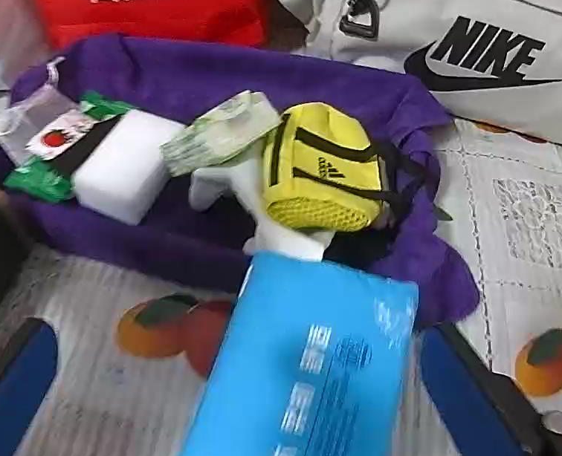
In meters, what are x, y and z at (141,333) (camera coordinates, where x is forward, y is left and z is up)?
(0.265, 0.084, -0.066)

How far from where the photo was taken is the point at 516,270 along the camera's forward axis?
29.2cm

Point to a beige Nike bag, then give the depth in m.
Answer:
(468, 10), 0.306 m

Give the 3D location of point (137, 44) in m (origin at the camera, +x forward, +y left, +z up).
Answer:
(0.391, 0.133, 0.172)

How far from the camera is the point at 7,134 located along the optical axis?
31.4 cm

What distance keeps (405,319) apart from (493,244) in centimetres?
13.6

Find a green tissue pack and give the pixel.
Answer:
(223, 133)

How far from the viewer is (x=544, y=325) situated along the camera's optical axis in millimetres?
266

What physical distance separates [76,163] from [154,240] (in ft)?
0.34

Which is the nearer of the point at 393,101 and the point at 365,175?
the point at 365,175

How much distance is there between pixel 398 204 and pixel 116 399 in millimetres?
205

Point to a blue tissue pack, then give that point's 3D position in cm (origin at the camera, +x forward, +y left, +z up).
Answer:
[290,419], at (18.1, -0.5, -8.1)

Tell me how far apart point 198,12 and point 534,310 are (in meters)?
0.37

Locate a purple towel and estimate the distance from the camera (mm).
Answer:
(156, 240), 262 mm

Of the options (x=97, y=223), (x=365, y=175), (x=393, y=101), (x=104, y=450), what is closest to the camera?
(x=104, y=450)

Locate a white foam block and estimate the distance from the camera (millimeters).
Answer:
(123, 166), 297 millimeters

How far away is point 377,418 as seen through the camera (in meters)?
0.18

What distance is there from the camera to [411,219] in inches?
10.92

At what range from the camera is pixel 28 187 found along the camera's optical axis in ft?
0.98

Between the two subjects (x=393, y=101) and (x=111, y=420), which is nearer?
(x=111, y=420)

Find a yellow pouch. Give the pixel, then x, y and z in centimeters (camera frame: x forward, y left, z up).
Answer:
(323, 166), at (28.3, -2.7, 3.8)

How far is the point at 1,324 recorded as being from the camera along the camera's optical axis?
0.856ft

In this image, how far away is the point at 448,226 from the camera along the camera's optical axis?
1.028 ft
